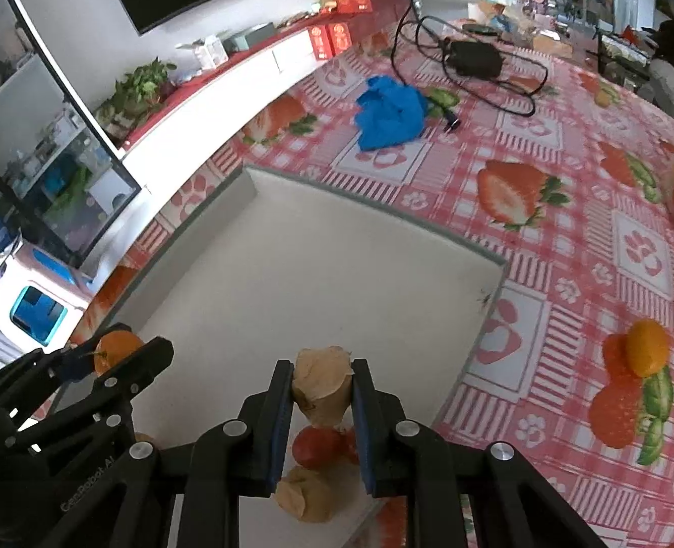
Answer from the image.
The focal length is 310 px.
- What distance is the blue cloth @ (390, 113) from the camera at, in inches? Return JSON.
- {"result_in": 11.0}
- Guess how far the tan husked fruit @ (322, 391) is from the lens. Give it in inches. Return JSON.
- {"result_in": 3.8}
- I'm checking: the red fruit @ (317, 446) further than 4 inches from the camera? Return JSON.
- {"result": true}
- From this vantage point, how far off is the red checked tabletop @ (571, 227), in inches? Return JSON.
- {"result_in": 7.4}
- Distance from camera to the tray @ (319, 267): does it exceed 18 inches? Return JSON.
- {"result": false}
